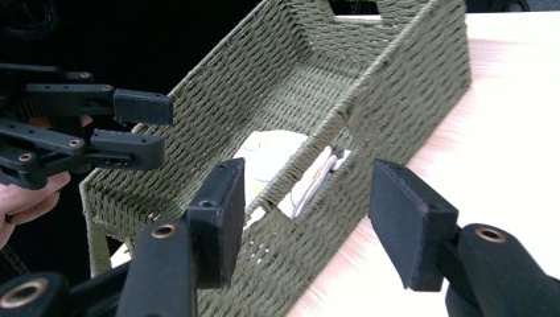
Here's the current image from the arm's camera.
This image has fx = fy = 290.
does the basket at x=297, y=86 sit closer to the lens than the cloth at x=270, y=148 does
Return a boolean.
False
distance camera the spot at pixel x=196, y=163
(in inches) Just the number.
17.4
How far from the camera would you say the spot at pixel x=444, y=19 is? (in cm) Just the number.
23.8
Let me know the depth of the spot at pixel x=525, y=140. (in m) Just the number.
0.244
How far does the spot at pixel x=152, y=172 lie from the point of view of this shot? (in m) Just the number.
0.408
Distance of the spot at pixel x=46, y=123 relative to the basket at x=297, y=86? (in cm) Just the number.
32.9
